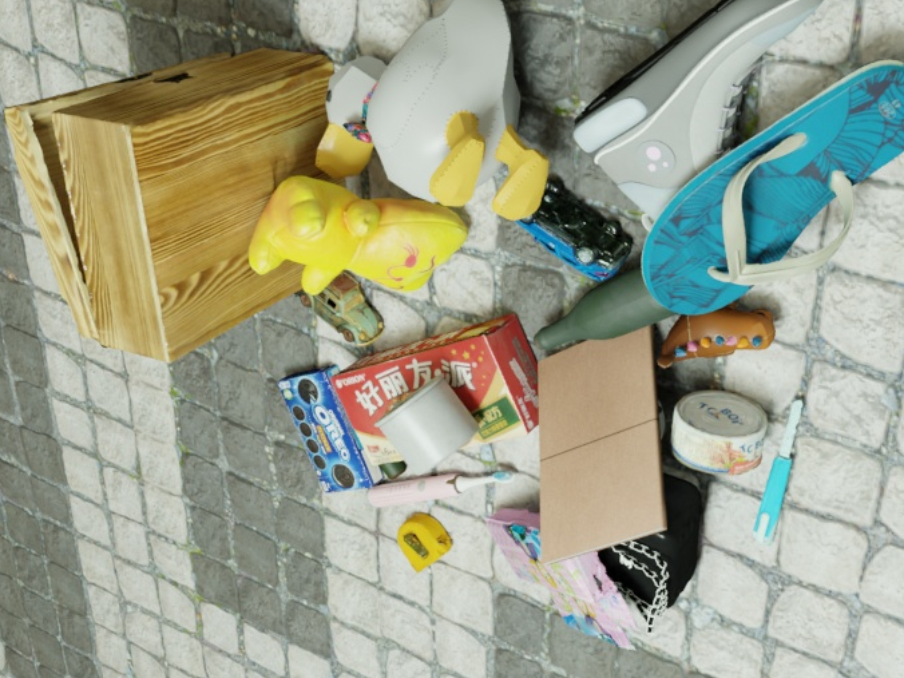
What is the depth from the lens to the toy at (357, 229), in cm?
120.3
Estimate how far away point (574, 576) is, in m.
1.240
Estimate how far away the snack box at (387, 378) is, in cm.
129.6
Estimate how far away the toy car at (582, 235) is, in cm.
113.7
